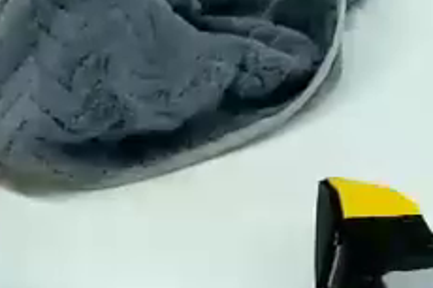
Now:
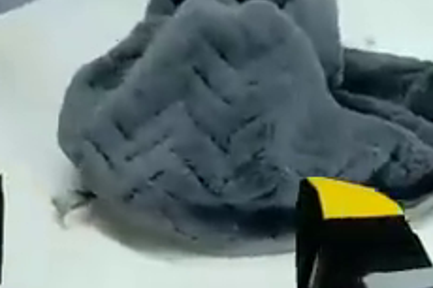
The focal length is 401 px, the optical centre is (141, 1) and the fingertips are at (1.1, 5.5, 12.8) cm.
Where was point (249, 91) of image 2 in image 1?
[84, 32]
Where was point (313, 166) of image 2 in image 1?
[156, 90]
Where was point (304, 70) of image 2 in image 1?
[138, 4]
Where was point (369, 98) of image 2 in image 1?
[230, 18]
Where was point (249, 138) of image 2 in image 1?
[88, 74]
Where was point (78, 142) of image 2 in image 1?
out of view
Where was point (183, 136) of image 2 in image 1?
[37, 85]
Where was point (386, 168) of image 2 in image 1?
[238, 80]
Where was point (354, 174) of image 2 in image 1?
[202, 92]
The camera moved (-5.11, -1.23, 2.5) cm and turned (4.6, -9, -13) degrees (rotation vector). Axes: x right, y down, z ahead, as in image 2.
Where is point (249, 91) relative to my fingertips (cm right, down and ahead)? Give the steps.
Match in image 1: (84, 32)
Lens distortion: small
With the camera's turn undone = (84, 32) rotated by (-4.6, 9, 13) degrees = (138, 57)
Disparity in x = 138 - 249 = -111 px
Pixels from centre = 138 - 141 = -3 px
Depth = (focal length · move right - pixels from centre · move ahead) / disparity = (401 · (-5.11) - (-3) · 2.5) / (-111) = (-2049.11 - (-7.5)) / (-111) = -2041.61 / (-111) = 18.4 cm
Right of the camera ≈ 5.2 cm
Down from the camera ≈ 4.3 cm
From the fingertips = (right, down, depth) - fingertips = (5.2, 4.3, 18.4) - (1.1, 5.5, 12.8) = (4.1, -1.2, 5.6) cm
Between the fingers? no
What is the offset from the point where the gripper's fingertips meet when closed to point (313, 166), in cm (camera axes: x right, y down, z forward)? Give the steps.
Match in image 1: (156, 90)
Lens distortion: too large to triangulate
Depth ≈ 15.3 cm
Right of the camera ≈ 7.5 cm
Down from the camera ≈ 7.2 cm
From the fingertips = (right, down, depth) - fingertips = (7.5, 7.2, 15.3) - (1.1, 5.5, 12.8) = (6.4, 1.7, 2.5) cm
Between the fingers? no
